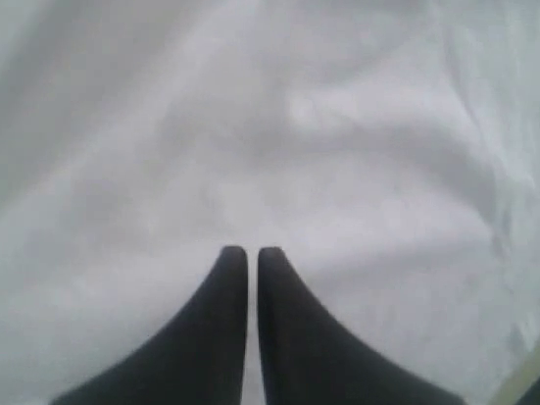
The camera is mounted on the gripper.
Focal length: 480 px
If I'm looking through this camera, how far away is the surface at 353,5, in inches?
6.6 inches
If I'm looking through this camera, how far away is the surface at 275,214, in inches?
6.9 inches
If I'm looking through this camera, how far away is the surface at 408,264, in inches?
8.9 inches
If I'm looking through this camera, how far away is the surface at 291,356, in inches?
3.0 inches
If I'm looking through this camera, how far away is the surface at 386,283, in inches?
8.7 inches
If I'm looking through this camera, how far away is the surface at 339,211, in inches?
7.5 inches
